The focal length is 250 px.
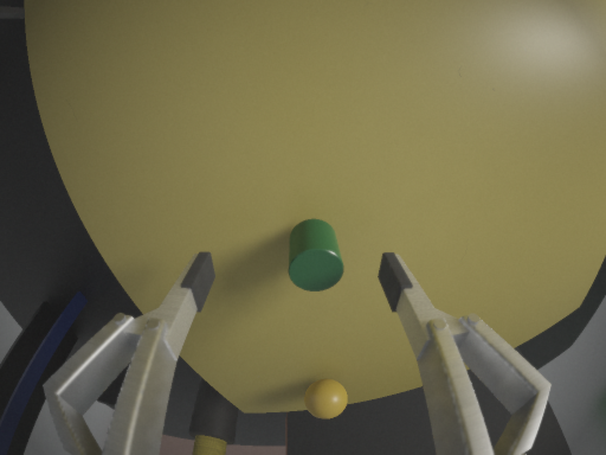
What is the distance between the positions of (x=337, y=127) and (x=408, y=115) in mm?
37

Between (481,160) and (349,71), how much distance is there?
0.092 meters

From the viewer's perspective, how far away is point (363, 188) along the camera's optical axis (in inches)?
5.07

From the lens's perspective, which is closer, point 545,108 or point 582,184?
point 545,108

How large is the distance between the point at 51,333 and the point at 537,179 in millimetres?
2098

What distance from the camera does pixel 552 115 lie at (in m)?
0.101

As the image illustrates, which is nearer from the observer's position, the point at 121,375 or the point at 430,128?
the point at 430,128

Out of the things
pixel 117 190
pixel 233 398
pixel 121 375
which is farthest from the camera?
pixel 121 375

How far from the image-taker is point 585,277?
19.0cm

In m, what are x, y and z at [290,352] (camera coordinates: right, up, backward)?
(-0.011, -0.107, -0.199)

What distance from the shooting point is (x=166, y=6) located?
0.077m

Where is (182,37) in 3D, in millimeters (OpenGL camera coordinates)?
(-57, 90, -87)

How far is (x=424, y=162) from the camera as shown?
12.2cm

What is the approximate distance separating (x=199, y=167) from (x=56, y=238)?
1839 mm

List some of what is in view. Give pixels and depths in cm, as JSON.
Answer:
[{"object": "cylinder", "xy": [314, 256], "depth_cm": 11.3}, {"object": "ball", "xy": [326, 398], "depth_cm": 19.4}]

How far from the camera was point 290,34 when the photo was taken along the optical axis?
91mm

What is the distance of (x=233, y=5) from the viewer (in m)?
0.081

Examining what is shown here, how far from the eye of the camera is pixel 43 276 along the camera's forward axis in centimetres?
126.4
